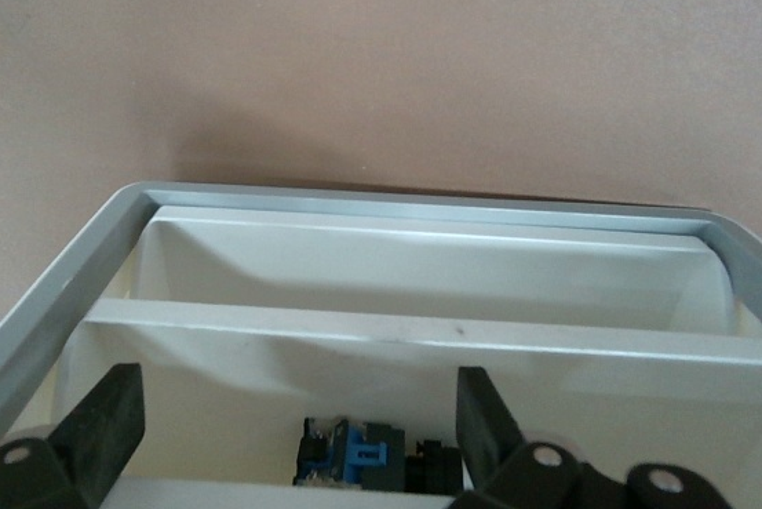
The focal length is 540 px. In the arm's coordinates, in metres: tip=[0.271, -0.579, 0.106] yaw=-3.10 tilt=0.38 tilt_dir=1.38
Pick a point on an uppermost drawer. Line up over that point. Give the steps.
Uppermost drawer: pixel (412, 333)
Spot straight below the gripper: (307, 354)
Gap right in the picture ≈ 0.034 m
Gap up in the picture ≈ 0.010 m
Picture right, in the arm's axes = (cos(yaw), sin(yaw)) = (cos(-3.10), sin(-3.10)) = (-0.999, -0.042)
Picture up, in the arm's axes = (-sin(yaw), cos(yaw)) = (0.042, -0.999)
Move = gap right × picture right + gap up × picture up = 0.034 × (-0.999, -0.042) + 0.010 × (0.042, -0.999) = (-0.034, -0.011) m
Target = tip + move = (0.271, -0.579) + (-0.034, -0.011) = (0.237, -0.590) m
Length of the move = √((-0.034)² + (-0.011)²) = 0.036 m
Already lined up (within 0.02 m)? 0.036 ≥ 0.02, so no
